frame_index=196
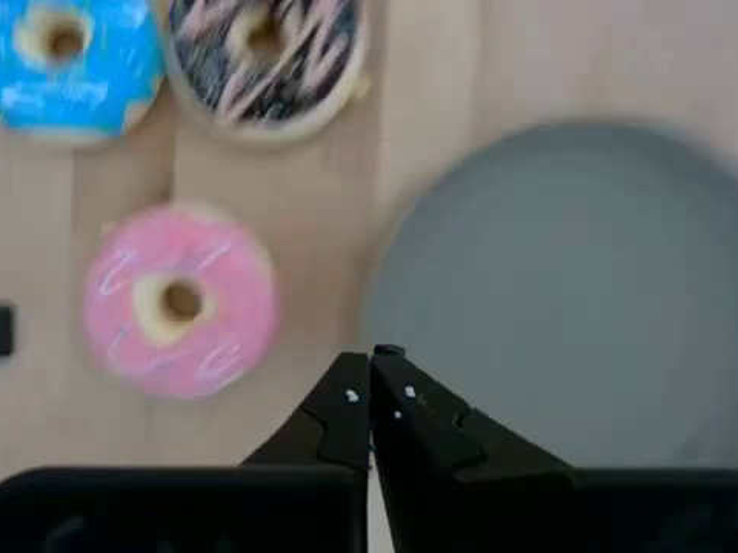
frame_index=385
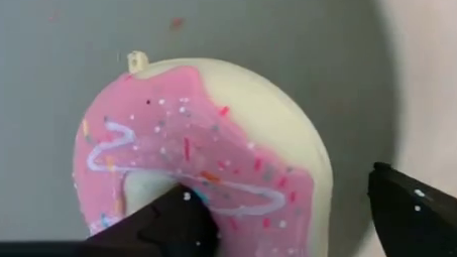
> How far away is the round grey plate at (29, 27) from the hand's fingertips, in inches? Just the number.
4.1
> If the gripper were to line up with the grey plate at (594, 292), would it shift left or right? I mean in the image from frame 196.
right
